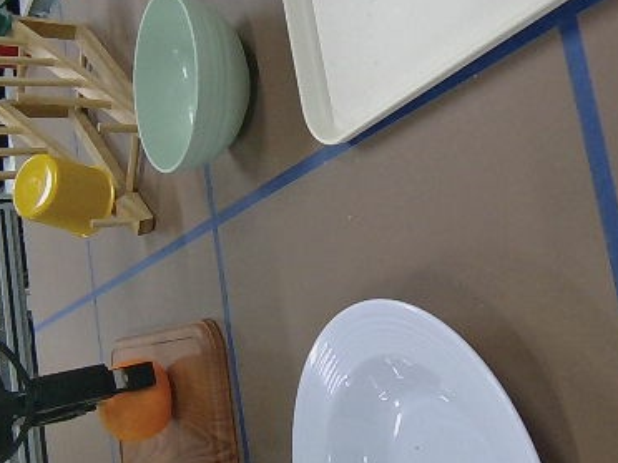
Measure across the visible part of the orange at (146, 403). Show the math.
Real size ≈ 6.6 cm
Edges: (111, 432), (170, 385)
Size in the image = √((170 - 111)² + (432 - 385)²) = 75 px
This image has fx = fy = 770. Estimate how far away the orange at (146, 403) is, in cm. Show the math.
Depth = focal length · real size / size in the image = 770 · 6.6 / 75 = 67.8 cm
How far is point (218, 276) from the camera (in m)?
0.651
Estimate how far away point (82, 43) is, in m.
0.902
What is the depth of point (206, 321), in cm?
66.5
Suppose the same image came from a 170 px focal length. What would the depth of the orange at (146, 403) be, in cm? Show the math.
Depth = focal length · real size / size in the image = 170 · 6.6 / 75 = 15.0 cm
